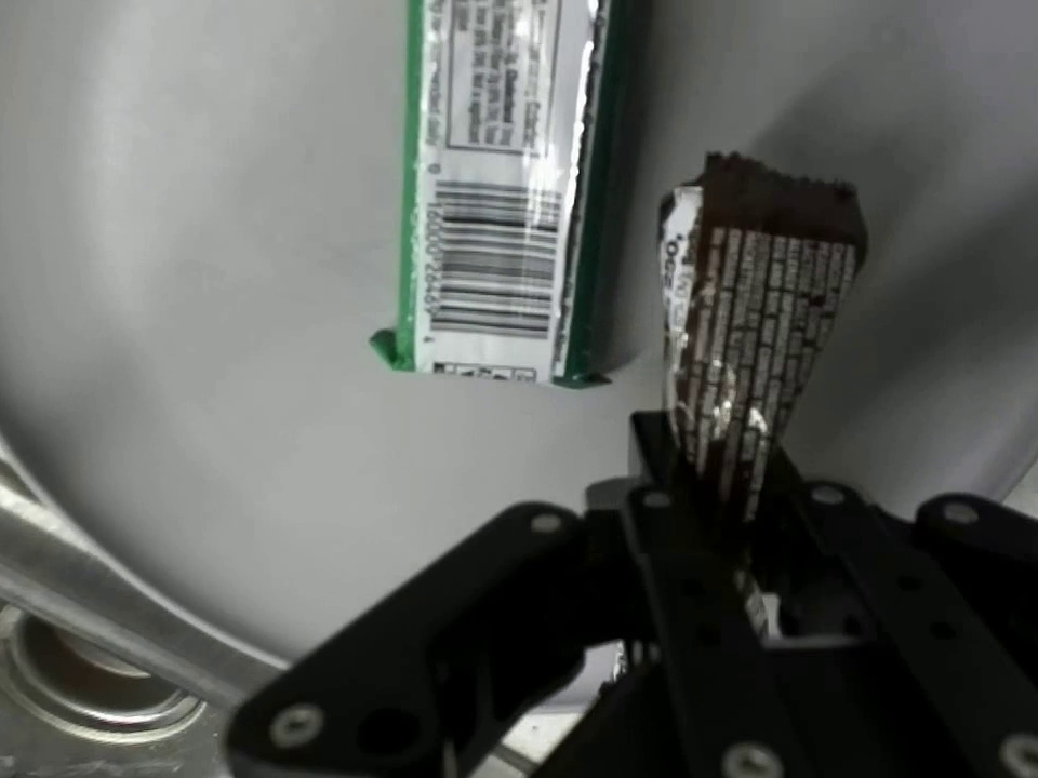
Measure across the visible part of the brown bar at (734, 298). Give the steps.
Physical size ≈ 4.8 cm
Edges: (676, 437), (787, 175)
Size in the image = √((787 - 676)² + (437 - 175)²) = 285 px
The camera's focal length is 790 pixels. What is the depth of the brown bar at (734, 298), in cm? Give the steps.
Depth = focal length · physical size / size in the image = 790 · 4.8 / 285 = 13.3 cm
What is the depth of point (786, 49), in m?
0.165
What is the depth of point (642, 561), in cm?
10.3
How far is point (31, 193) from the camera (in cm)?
17.3
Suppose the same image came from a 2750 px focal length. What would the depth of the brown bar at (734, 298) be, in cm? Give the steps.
Depth = focal length · physical size / size in the image = 2750 · 4.8 / 285 = 46.3 cm
